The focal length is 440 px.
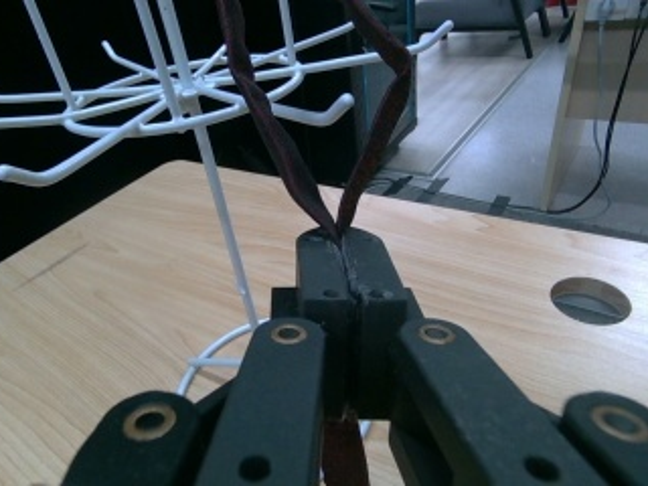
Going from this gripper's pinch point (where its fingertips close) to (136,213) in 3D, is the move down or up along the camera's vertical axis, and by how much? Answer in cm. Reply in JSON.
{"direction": "up", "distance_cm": 4.2}

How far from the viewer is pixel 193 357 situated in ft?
1.05

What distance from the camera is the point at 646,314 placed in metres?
0.31

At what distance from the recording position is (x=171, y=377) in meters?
0.31

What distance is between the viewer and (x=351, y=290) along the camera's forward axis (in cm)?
8.7

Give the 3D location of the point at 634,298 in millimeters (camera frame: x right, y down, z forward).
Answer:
(218, 39, 320)

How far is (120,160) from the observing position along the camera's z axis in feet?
3.08

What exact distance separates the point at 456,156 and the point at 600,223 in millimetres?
704

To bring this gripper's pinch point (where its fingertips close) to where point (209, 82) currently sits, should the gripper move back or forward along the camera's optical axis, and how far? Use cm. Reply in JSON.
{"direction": "forward", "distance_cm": 6.8}

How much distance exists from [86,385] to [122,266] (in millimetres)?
147

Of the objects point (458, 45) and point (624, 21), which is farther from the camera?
point (458, 45)

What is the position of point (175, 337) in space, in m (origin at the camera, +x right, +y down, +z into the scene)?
(-0.118, 0.074, 0.341)

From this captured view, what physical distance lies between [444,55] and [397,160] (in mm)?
1696

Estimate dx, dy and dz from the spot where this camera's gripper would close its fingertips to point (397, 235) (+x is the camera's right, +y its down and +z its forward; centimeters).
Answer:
(6.4, -1.3, 29.6)

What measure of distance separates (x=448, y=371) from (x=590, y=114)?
1498 millimetres

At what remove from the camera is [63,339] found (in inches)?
14.02

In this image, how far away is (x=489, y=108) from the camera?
241.2 centimetres

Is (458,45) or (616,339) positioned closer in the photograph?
(616,339)

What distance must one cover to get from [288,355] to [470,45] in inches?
152.76

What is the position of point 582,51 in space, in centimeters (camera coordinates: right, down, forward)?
(69.2, -51.4, 121.2)

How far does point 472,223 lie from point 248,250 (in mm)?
211

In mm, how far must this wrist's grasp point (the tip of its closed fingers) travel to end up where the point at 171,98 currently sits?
88

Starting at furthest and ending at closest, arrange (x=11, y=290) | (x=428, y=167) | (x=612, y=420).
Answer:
(x=428, y=167) > (x=11, y=290) > (x=612, y=420)

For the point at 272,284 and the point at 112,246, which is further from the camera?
the point at 112,246

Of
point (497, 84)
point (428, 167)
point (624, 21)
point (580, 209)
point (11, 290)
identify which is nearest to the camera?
point (11, 290)

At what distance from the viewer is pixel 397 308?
0.270 ft

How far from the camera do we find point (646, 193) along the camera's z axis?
1572mm
